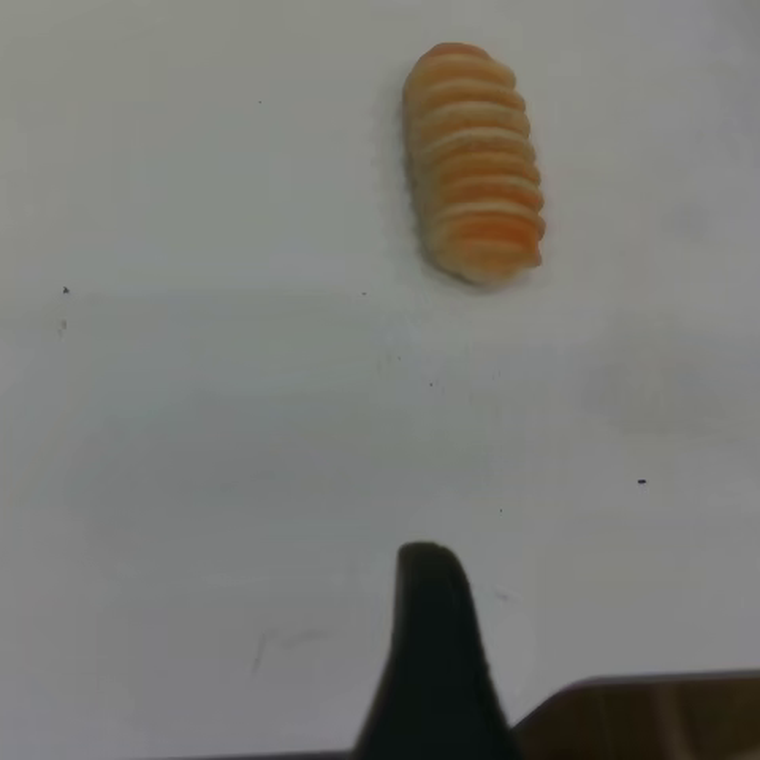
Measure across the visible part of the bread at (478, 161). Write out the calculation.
Real span ≈ 6.4 cm
Endpoints: (410, 174), (534, 152)
Span in the image = √((534 − 410)² + (174 − 152)²) = 126 px
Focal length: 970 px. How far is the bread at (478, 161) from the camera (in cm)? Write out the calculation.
Depth = focal length × real span ÷ span in the image = 970 × 6.4 ÷ 126 = 49.3 cm
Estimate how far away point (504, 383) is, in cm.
48.0
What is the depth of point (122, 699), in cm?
40.6
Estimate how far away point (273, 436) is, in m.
0.461
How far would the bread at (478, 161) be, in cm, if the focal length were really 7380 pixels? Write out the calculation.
Depth = focal length × real span ÷ span in the image = 7380 × 6.4 ÷ 126 = 374.9 cm
